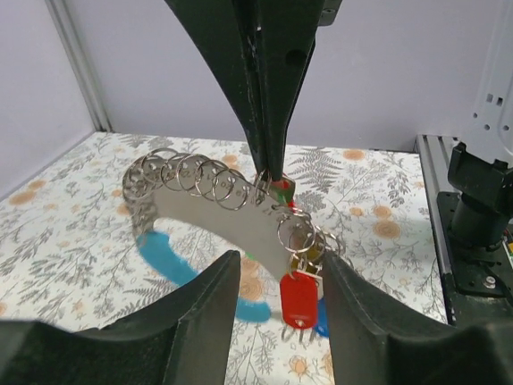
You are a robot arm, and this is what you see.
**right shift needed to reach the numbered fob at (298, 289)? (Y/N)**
Y.

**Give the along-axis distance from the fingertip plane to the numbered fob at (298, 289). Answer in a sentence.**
Only counting the approach direction, the numbered fob at (298, 289) is forward of the fingertip plane by 0.5 inches.

